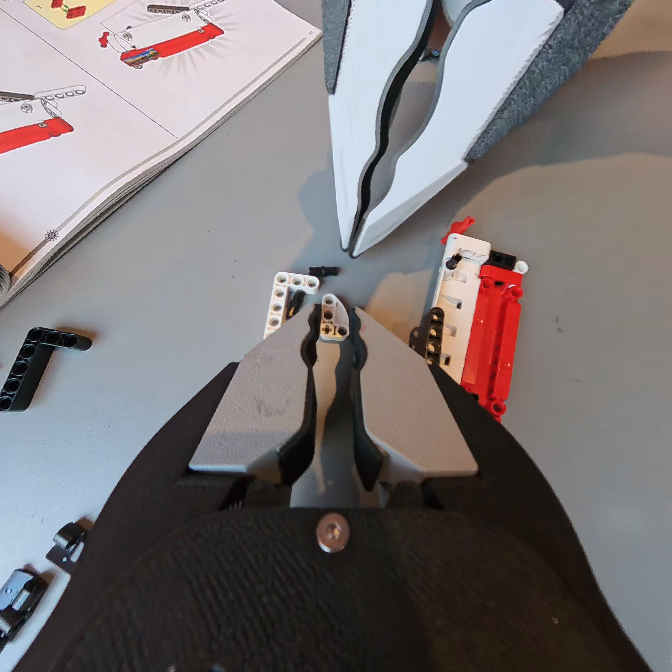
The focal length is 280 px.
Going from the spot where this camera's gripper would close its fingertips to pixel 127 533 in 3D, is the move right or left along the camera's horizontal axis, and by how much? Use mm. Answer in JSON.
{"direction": "left", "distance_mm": 39}

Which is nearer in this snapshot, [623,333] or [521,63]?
[521,63]

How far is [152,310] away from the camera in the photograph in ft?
0.483

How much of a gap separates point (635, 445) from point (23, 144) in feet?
1.205

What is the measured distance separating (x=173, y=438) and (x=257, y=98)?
21.5cm

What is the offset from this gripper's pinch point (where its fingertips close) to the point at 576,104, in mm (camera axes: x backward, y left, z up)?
(-52, -175, 153)

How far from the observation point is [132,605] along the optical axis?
0.137 feet

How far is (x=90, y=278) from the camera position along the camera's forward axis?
148 millimetres

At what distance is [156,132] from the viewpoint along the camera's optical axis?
0.552ft

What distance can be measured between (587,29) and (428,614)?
0.467ft

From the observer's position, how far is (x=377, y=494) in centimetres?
13.4

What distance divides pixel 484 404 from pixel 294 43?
0.266 m

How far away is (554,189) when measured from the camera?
0.185 m

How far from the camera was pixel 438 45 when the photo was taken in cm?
12.5

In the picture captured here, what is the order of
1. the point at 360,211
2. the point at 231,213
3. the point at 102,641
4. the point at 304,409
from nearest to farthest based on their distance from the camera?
the point at 102,641 < the point at 304,409 < the point at 360,211 < the point at 231,213

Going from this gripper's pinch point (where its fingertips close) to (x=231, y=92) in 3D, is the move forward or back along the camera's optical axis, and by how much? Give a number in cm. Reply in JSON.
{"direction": "forward", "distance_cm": 2.9}

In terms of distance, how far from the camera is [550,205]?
182 millimetres

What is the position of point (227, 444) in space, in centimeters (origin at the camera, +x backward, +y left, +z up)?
(-6.9, 2.7, -2.7)

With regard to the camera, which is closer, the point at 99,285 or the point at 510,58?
the point at 510,58

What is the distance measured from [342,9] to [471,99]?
0.052m

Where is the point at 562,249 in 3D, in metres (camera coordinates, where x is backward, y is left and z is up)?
(-0.175, -0.141, 0.054)

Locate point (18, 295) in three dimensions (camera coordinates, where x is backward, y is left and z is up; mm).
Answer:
(-143, 161, 20)

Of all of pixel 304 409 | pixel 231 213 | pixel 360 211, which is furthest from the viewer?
pixel 231 213

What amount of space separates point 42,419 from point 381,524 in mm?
166

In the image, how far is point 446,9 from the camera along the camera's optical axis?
0.344 feet

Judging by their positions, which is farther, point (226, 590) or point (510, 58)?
point (510, 58)

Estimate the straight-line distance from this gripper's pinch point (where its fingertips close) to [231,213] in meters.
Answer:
0.083
